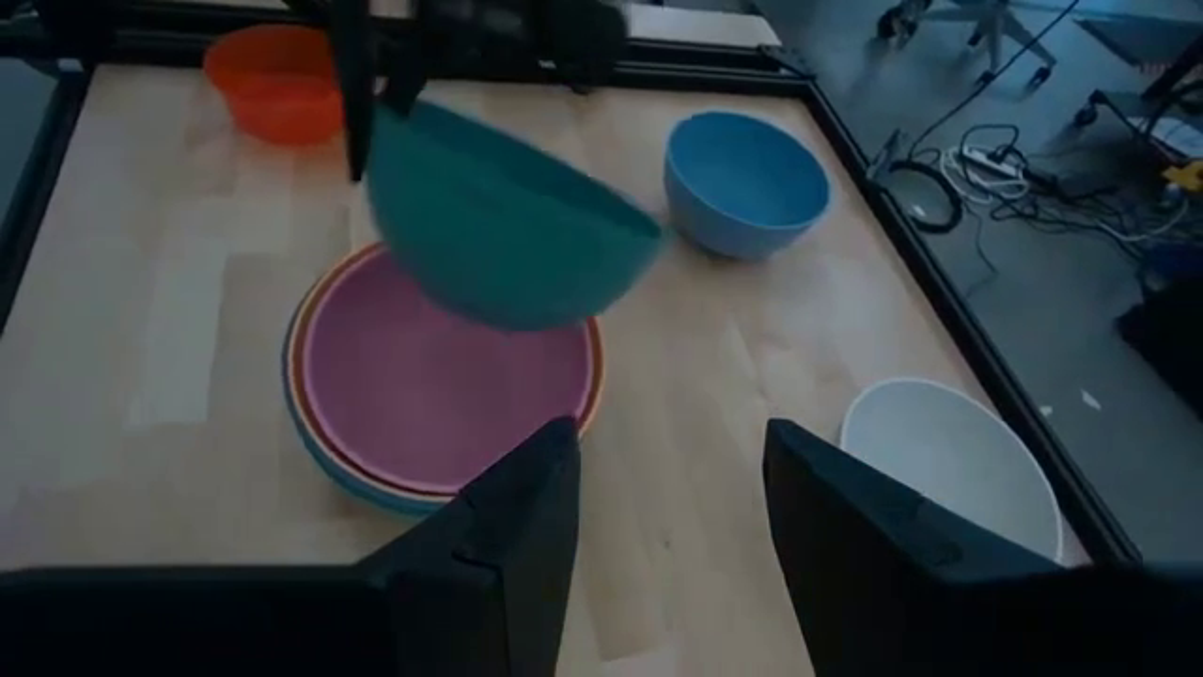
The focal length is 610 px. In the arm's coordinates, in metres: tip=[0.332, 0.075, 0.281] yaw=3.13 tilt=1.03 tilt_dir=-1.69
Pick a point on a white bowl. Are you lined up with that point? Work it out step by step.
White bowl: at (916, 431)
Spot straight below the gripper: below the image
Offset right in the image: about 0.262 m
Offset up in the image: about 0.167 m
Image right, in the arm's axes = (cos(yaw), sin(yaw)) = (cos(3.13), sin(3.13)) = (-1.000, 0.012)
Image up, in the arm's axes = (-sin(yaw), cos(yaw)) = (-0.012, -1.000)
Move = offset right * image right + offset up * image up = 0.262 * (-1.000, 0.012) + 0.167 * (-0.012, -1.000) = (-0.264, -0.164) m
Target = tip + move = (0.332, 0.075) + (-0.264, -0.164) = (0.068, -0.089) m
Distance to move = sqrt((-0.264)^2 + (-0.164)^2) = 0.311 m
Lined up (within 0.02 m)? 0.311 >= 0.02, so no
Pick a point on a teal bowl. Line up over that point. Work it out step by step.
Teal bowl: at (523, 245)
Spot straight below the gripper: below the image
Offset right in the image: about -0.030 m
Offset up in the image: about 0.124 m
Image right, in the arm's axes = (cos(yaw), sin(yaw)) = (cos(3.13), sin(3.13)) = (-1.000, 0.012)
Image up, in the arm's axes = (-sin(yaw), cos(yaw)) = (-0.012, -1.000)
Move = offset right * image right + offset up * image up = -0.030 * (-1.000, 0.012) + 0.124 * (-0.012, -1.000) = (0.029, -0.124) m
Target = tip + move = (0.332, 0.075) + (0.029, -0.124) = (0.361, -0.049) m
Distance to move = sqrt(0.029^2 + (-0.124)^2) = 0.127 m
Already lined up (within 0.02 m)? 0.127 >= 0.02, so no
